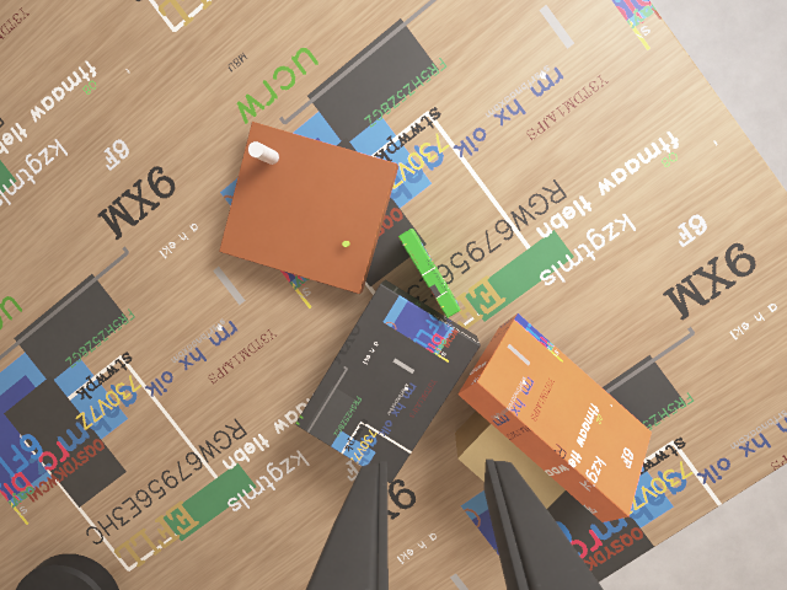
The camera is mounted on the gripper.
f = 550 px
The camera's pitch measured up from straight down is 7°.
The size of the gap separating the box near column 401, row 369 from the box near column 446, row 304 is 5 millimeters.
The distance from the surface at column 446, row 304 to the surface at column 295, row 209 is 137 millimeters.
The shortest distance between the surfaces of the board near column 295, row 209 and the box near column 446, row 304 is 18 millimeters.
